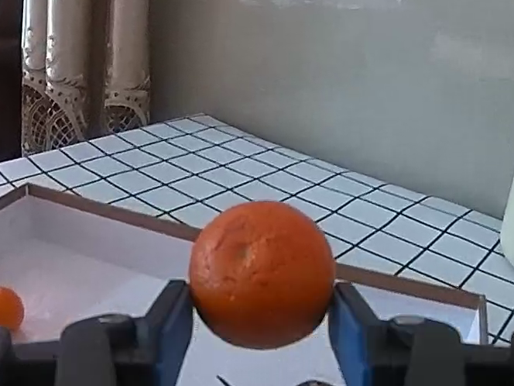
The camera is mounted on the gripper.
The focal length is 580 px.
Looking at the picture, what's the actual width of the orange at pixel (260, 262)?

3.6 cm wide.

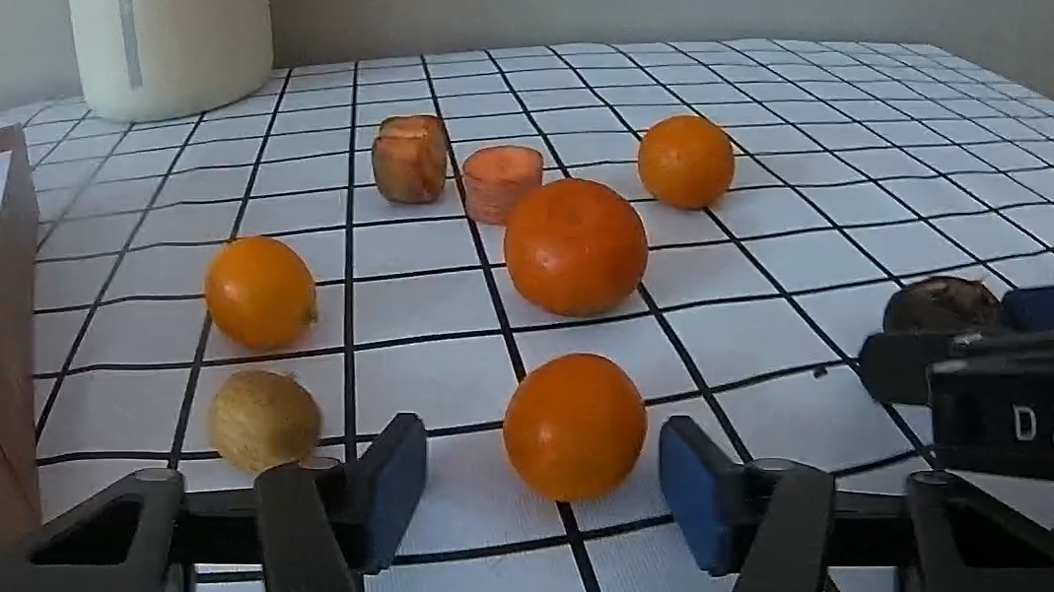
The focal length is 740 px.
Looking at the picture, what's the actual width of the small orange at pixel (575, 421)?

3.1 cm wide.

